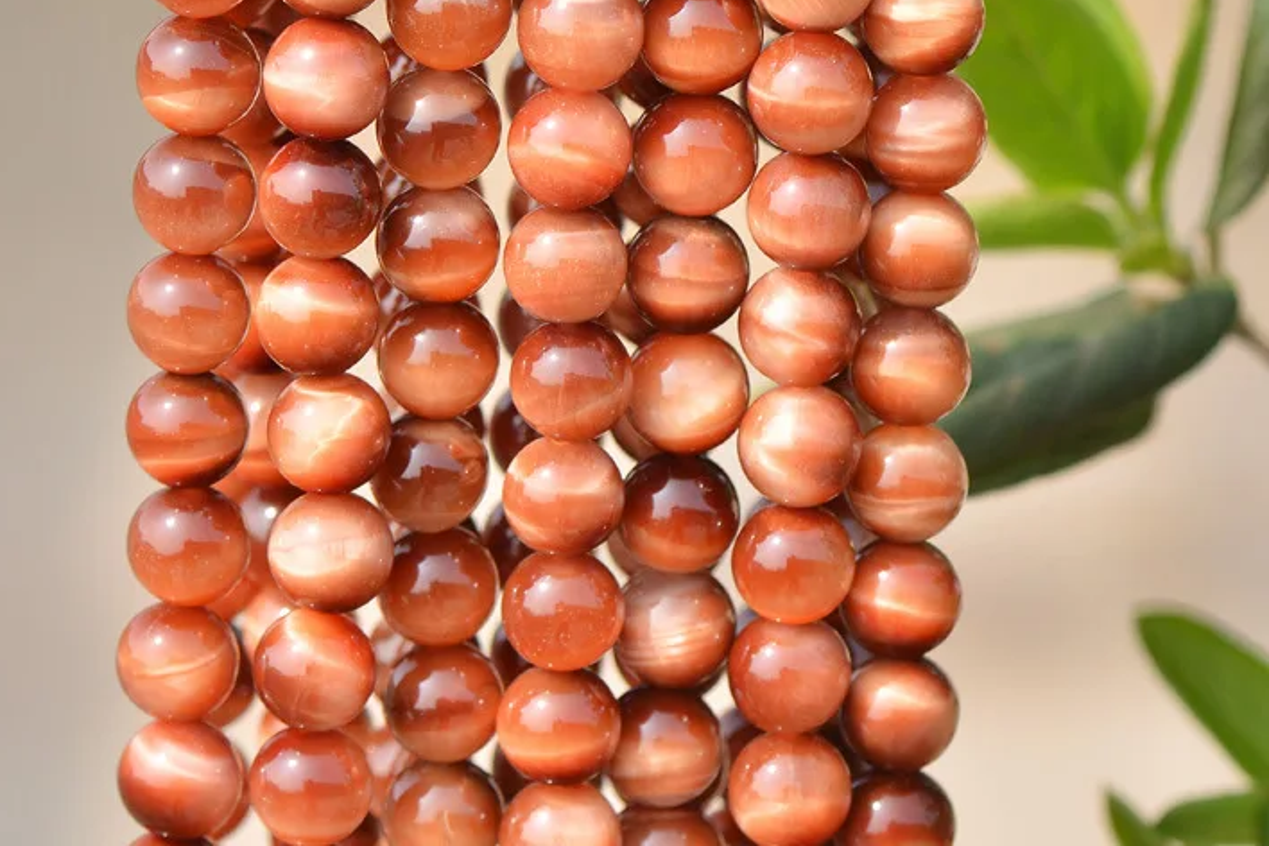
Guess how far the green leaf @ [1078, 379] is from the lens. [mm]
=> approximately 206 millimeters
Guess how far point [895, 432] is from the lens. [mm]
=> approximately 172 millimeters
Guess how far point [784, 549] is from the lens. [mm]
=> approximately 169 millimeters
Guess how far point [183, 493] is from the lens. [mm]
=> approximately 173 millimeters
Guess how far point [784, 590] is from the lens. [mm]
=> approximately 169 millimeters
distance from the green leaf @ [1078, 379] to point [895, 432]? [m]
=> approximately 0.04 meters
